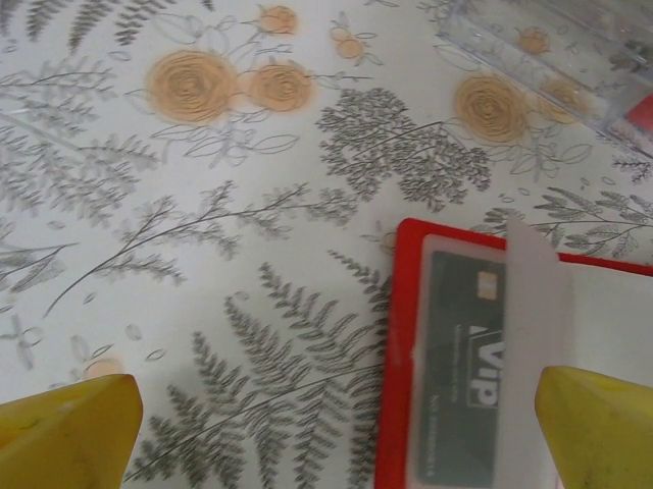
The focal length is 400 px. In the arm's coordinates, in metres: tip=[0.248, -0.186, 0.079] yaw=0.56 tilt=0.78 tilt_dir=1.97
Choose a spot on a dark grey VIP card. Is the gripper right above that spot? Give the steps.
Dark grey VIP card: at (463, 362)
Going straight down, the gripper lands at: (310, 383)
Error right in the picture ≈ 0.060 m
Error up in the picture ≈ 0.009 m
Picture right, in the arm's axes = (cos(yaw), sin(yaw)) = (cos(0.56), sin(0.56)) = (0.847, 0.531)
Picture up, in the arm's axes = (-sin(yaw), cos(yaw)) = (-0.531, 0.847)
Move = error right × picture right + error up × picture up = 0.060 × (0.847, 0.531) + 0.009 × (-0.531, 0.847) = (0.046, 0.039) m
Target = tip + move = (0.248, -0.186) + (0.046, 0.039) = (0.294, -0.147) m
Length of the move = √(0.046² + 0.039²) = 0.060 m
Lined up (within 0.02 m)? 0.060 ≥ 0.02, so no
